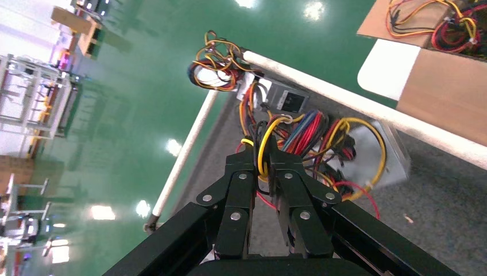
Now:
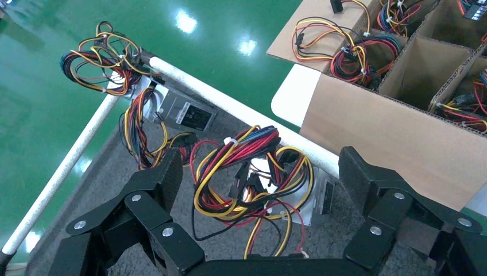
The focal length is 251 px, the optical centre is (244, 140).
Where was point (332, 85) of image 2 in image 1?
[433, 59]
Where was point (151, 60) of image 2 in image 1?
[244, 54]
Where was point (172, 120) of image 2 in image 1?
[274, 107]
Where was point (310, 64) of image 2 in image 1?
[407, 39]
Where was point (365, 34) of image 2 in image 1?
[475, 0]
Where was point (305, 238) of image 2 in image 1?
[409, 205]
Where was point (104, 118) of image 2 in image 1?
[209, 108]
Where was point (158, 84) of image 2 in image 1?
[261, 78]
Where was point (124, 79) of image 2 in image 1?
[232, 77]
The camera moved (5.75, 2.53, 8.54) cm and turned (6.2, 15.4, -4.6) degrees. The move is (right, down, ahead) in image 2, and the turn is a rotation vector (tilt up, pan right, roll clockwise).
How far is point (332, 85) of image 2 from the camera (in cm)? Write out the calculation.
In image 1: (433, 59)
Lens distortion: small
Corrected for the turn = (433, 59) rotated by (-6.2, -15.4, 4.6) degrees = (344, 108)
Disparity in y = 108 - 85 = 23 px
Pixels from centre = 108 - 140 = -32 px
Depth = (focal length * move down - pixels from centre * move ahead) / disparity = (251 * 2.53 - (-32) * 8.54) / 23 = (635.03 - (-273.28)) / 23 = 908.31 / 23 = 39.5 cm
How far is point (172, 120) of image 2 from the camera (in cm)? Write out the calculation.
In image 1: (274, 107)
Lens distortion: small
Corrected for the turn = (274, 107) rotated by (-6.2, -15.4, 4.6) degrees = (208, 134)
Disparity in x = 208 - 172 = 36 px
Pixels from centre = 208 - 244 = -36 px
Depth = (focal length * move right - pixels from centre * move ahead) / disparity = (251 * 5.75 - (-36) * 8.54) / 36 = (1443.25 - (-307.44)) / 36 = 1750.69 / 36 = 48.6 cm
